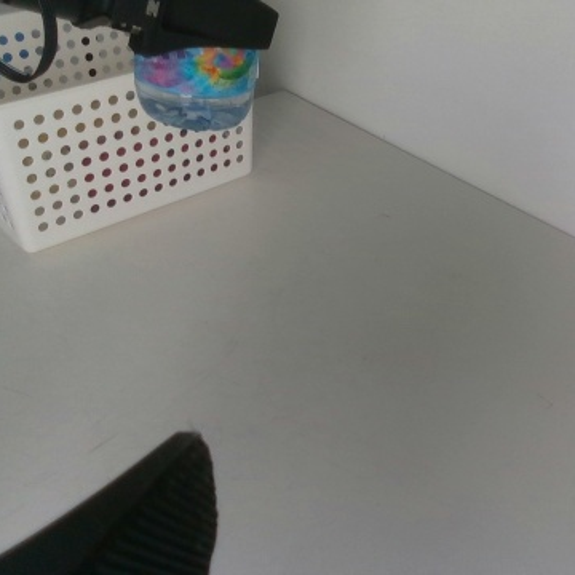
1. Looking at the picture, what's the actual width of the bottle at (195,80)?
2.3 in.
